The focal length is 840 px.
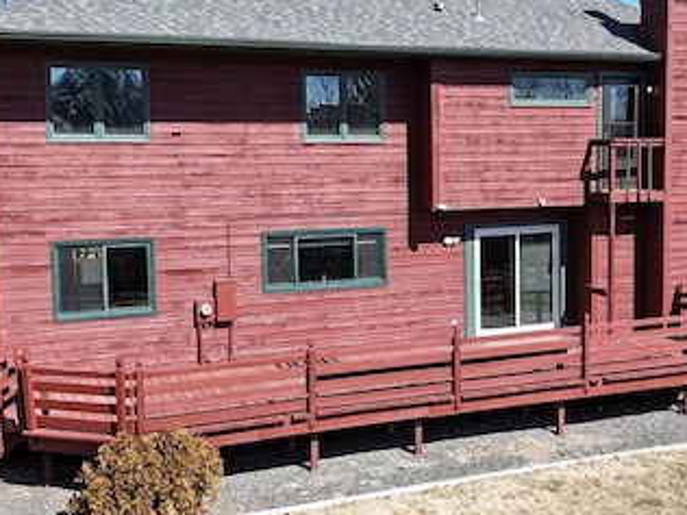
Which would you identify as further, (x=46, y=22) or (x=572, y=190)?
(x=572, y=190)

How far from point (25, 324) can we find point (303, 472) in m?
4.58

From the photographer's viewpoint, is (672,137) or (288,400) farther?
(672,137)

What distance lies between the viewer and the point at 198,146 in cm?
1302

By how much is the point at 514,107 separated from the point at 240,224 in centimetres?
492

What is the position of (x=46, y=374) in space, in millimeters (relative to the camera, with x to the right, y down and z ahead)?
(-3572, 1422, 10642)

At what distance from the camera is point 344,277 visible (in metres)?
13.9

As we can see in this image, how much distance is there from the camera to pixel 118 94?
1266 centimetres

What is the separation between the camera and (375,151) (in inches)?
546

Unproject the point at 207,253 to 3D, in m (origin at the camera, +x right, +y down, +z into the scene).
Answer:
(-2.06, -0.07, 13.21)

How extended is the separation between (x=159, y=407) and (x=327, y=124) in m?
5.40

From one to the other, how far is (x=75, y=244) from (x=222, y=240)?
2.11 meters

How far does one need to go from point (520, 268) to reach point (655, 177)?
2.84 m

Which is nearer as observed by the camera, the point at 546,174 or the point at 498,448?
the point at 498,448

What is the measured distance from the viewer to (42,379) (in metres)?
11.6

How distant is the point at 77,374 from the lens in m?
10.6

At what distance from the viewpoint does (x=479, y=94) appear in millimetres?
13632

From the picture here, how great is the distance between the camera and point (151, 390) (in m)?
10.5

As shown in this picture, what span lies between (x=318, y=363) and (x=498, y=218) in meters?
5.05

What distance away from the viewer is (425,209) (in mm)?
13981

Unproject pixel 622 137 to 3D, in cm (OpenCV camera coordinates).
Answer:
(492, -211, 1438)
